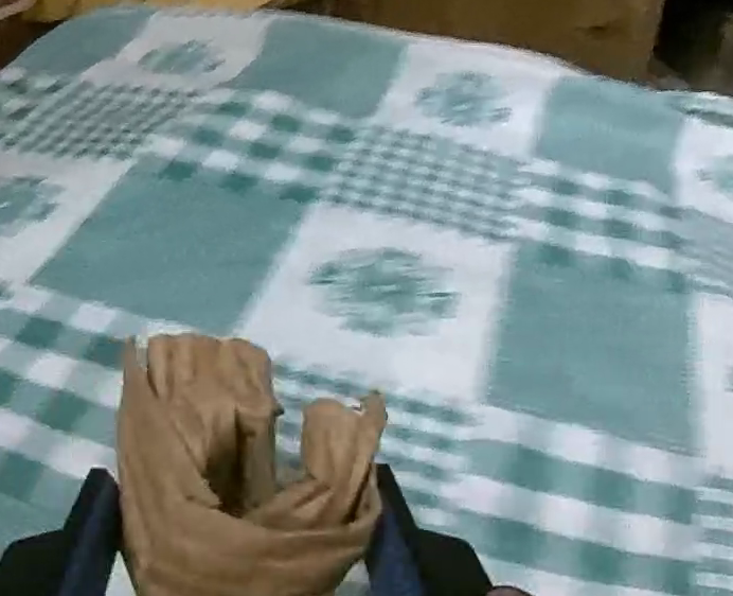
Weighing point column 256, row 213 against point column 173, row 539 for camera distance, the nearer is point column 173, row 539.
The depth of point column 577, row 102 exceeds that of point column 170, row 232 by 0.098 m.
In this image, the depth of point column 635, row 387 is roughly 0.208 m.
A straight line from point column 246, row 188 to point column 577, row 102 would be 0.193 m long.
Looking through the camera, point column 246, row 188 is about 0.261 m away.
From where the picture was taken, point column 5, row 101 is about 0.300 m away.
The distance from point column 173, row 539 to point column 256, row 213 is 0.174 m.
